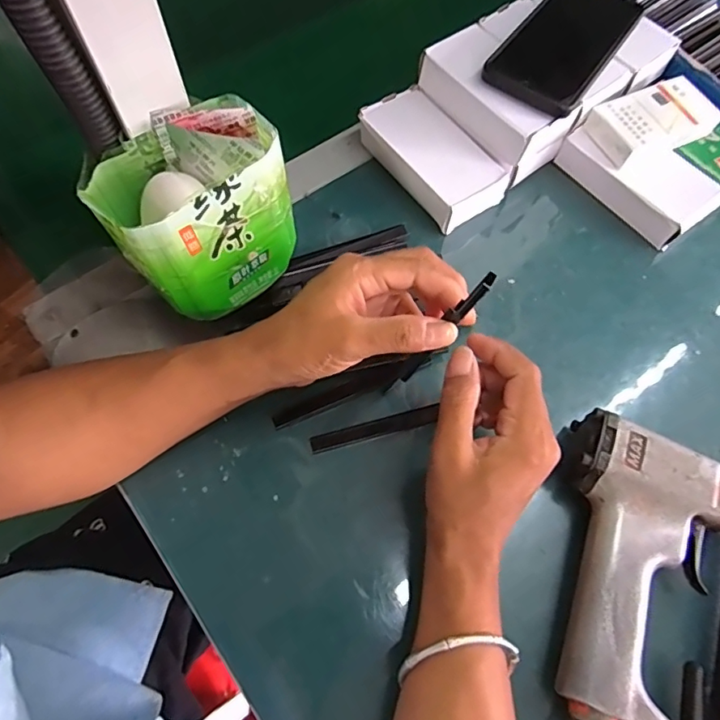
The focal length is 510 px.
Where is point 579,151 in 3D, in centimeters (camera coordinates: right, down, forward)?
(18.6, -17.7, 43.3)

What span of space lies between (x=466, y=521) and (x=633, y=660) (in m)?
0.12

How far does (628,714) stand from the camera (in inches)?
10.61

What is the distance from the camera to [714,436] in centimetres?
36.5

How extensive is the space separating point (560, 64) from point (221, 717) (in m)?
0.65

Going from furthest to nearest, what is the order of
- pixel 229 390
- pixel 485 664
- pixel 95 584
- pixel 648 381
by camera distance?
1. pixel 95 584
2. pixel 648 381
3. pixel 229 390
4. pixel 485 664

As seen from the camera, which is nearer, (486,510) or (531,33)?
(486,510)

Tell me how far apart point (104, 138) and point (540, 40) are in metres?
0.35

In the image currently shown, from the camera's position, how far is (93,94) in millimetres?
266

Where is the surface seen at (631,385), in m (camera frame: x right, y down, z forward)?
(0.199, 0.018, 0.378)

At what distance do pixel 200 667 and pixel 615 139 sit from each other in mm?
612

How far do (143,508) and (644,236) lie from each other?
43.4cm

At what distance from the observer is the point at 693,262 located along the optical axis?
428 mm

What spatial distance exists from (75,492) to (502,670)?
263mm

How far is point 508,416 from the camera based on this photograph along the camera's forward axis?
271mm

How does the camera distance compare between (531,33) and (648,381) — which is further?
(531,33)

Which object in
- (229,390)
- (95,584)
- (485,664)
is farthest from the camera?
(95,584)

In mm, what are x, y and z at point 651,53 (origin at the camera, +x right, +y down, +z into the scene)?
(252, -265, 439)

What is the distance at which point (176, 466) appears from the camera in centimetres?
34.2

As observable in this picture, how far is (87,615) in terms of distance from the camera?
16.29 inches

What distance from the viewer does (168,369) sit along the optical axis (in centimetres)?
29.8

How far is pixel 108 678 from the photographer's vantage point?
0.41m

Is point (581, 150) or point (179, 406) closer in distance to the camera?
point (179, 406)
